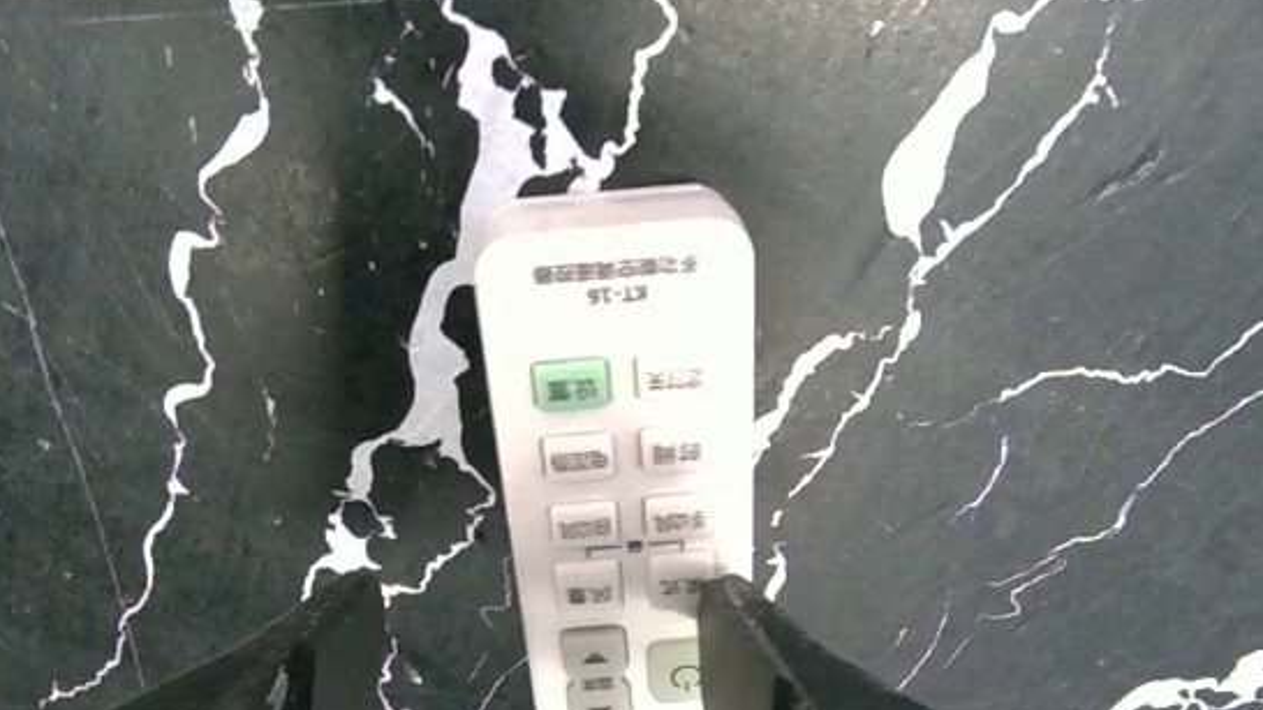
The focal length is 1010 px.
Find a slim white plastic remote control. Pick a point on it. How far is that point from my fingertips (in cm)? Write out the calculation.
Where the fingertips would meet: at (533, 594), depth ≈ 14.9 cm
Slim white plastic remote control: at (616, 274), depth ≈ 12.3 cm
Forward = object depth - fingertip depth = 12.3 - 14.9 = -2.6 cm
Right of the fingertips ≈ 1.1 cm
Down from the fingertips ≈ -4.2 cm
Total distance = sqrt(forward^2 + right^2 + down^2) = sqrt((-2.6)^2 + 1.1^2 + (-4.2)^2) = 5.1 cm
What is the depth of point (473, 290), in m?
0.146
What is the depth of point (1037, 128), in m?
0.137
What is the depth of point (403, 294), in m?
0.146
